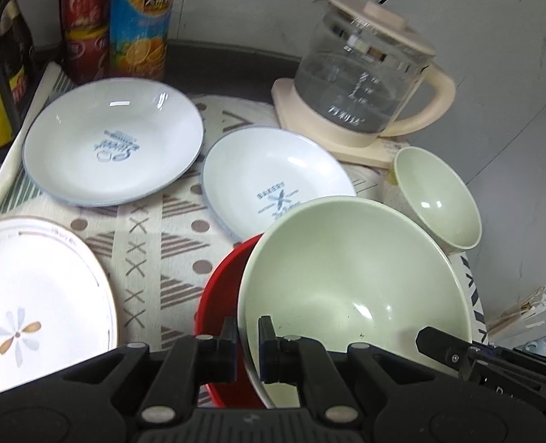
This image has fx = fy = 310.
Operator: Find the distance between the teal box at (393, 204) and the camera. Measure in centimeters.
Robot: not visible
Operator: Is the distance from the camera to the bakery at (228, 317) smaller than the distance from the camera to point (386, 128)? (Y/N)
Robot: no bakery visible
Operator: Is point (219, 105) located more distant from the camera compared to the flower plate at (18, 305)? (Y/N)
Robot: Y
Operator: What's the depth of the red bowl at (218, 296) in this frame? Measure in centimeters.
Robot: 19.0 cm
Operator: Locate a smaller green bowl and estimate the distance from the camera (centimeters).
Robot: (438, 200), 39.2 cm
